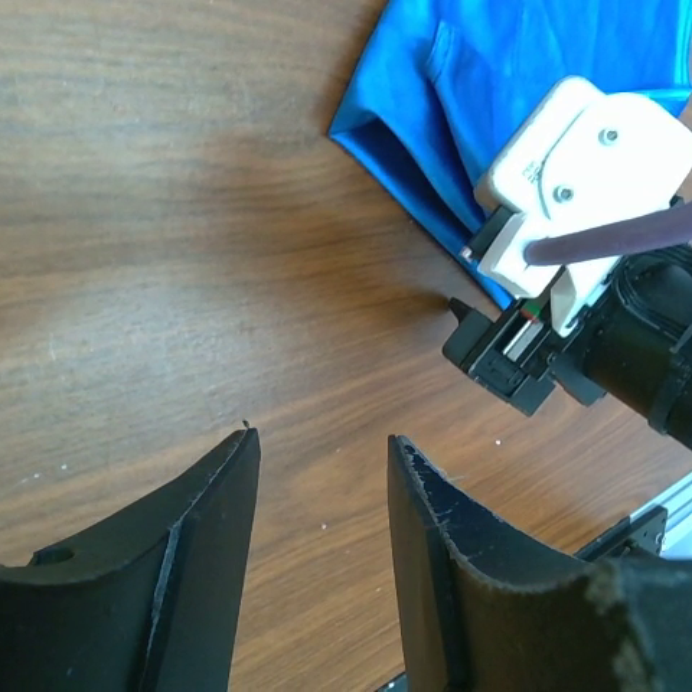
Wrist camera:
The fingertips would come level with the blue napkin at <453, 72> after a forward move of 19.1 centimetres.
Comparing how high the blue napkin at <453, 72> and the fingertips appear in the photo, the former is higher.
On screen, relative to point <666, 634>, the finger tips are higher.
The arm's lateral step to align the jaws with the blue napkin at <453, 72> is 5.7 centimetres right.
